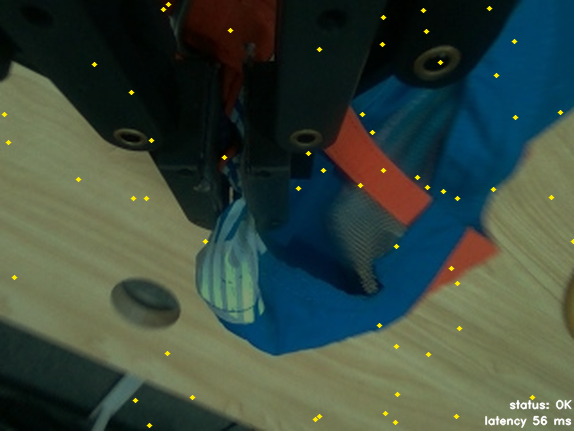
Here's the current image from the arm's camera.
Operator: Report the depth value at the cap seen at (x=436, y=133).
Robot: 0.172 m.
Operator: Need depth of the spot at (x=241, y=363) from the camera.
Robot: Around 0.304 m.
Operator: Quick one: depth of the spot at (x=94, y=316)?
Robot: Maybe 0.286 m.
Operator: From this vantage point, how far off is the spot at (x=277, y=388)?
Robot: Its depth is about 0.319 m.
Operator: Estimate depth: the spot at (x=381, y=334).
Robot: The spot at (x=381, y=334) sits about 0.277 m away.
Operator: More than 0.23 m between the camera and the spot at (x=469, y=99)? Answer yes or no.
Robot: no
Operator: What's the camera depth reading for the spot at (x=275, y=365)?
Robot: 0.302 m or so.
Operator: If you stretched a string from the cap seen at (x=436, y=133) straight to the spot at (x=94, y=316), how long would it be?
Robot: Looks like 0.263 m.
